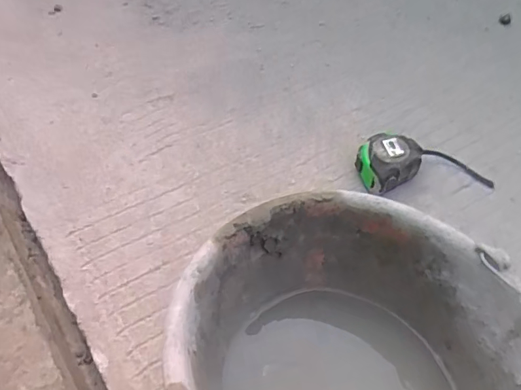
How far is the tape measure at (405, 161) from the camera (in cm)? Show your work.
Edges: (364, 188), (491, 181)
Physical size ≈ 18.5 cm
Size in pixels = √((491 - 364)² + (188 - 181)²) = 127 px
Focal length ≈ 470 px
Distance from the camera = focal length × physical size / size in pixels = 470 × 18.5 / 127 = 68.5 cm
